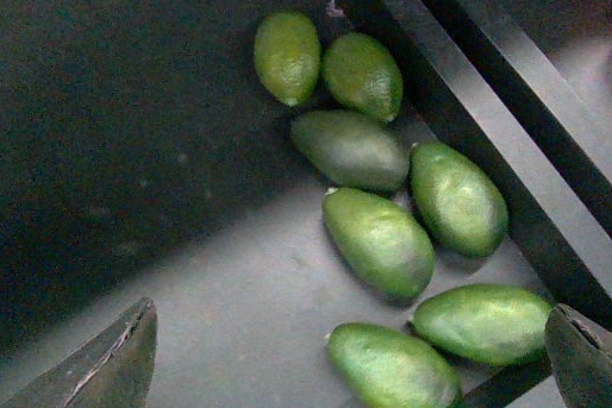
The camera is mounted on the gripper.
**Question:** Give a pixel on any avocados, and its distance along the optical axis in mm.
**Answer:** (380, 240), 326 mm

